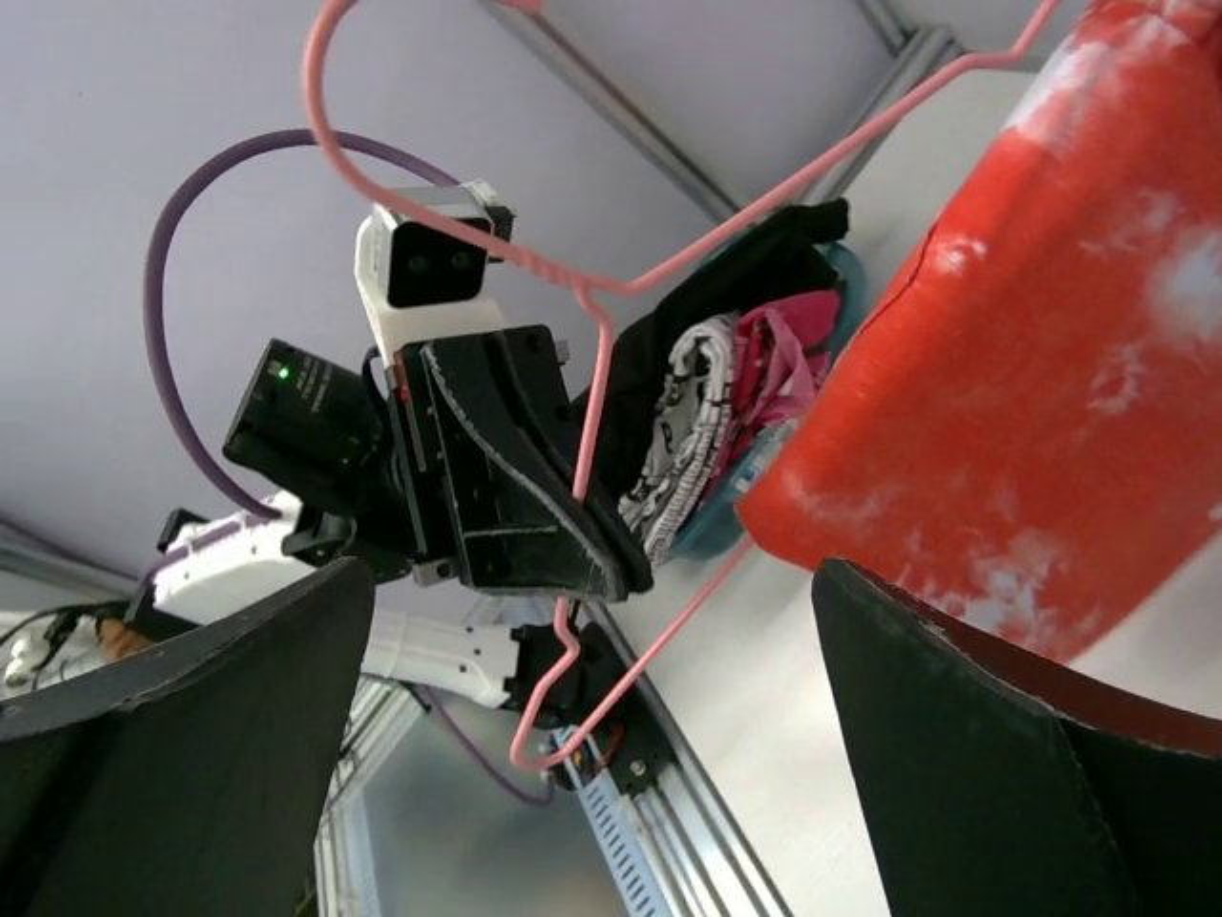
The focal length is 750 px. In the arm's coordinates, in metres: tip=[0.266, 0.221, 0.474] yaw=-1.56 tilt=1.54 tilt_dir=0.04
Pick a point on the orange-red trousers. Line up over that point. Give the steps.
Orange-red trousers: at (1032, 383)
Going straight down, the gripper lands at: (1161, 863)
Offset right in the picture ~ 0.070 m, after correcting for the viewing angle (in raw pixels, the point is left of the landing spot)
Offset up in the picture ~ 0.119 m
Picture right, in the arm's axes = (cos(yaw), sin(yaw)) = (cos(-1.56), sin(-1.56)) = (0.011, -1.000)
Picture up, in the arm's axes = (-sin(yaw), cos(yaw)) = (1.000, 0.011)
Move = offset right * picture right + offset up * picture up = 0.070 * (0.011, -1.000) + 0.119 * (1.000, 0.011) = (0.120, -0.069) m
New position = tip + move = (0.266, 0.221) + (0.120, -0.069) = (0.386, 0.152) m
Length of the move = sqrt(0.120**2 + (-0.069)**2) = 0.138 m
Lined up before the move (within 0.02 m)? 0.138 >= 0.02, so no
